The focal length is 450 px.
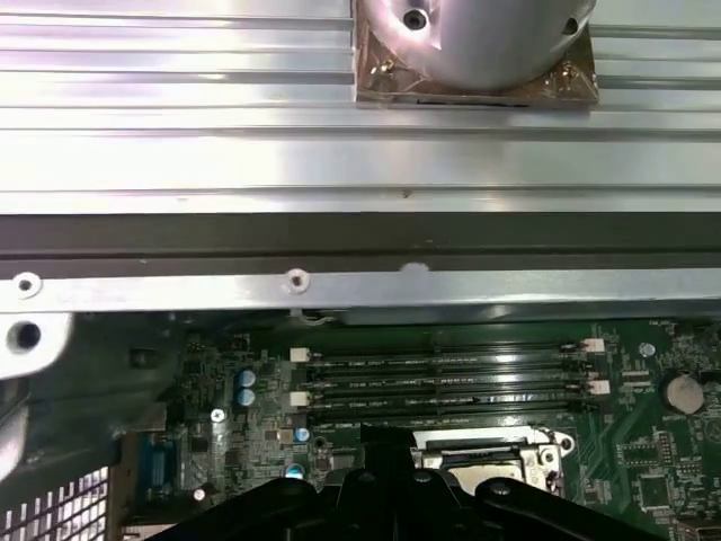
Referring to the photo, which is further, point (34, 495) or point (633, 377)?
point (633, 377)

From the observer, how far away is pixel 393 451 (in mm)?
140

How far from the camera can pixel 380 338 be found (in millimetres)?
236

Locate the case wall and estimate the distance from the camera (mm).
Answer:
(361, 241), 88 mm

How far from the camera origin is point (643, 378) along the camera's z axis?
24.2cm

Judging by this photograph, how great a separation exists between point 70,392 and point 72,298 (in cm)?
4.0

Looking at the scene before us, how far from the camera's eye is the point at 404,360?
234 millimetres

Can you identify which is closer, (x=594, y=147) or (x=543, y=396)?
(x=543, y=396)

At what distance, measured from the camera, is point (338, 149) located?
0.275m

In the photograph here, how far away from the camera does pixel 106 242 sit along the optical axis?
0.086m

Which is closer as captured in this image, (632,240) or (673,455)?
(632,240)

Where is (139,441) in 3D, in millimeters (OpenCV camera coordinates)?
(-102, 77, 206)

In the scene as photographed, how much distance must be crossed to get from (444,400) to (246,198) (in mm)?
158

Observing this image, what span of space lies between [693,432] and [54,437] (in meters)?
0.291

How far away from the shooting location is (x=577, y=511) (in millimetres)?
99

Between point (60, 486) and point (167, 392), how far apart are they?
0.066m

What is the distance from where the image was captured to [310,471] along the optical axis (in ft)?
0.728

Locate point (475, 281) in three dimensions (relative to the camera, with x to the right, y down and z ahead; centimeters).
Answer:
(2.3, 0.1, 8.9)
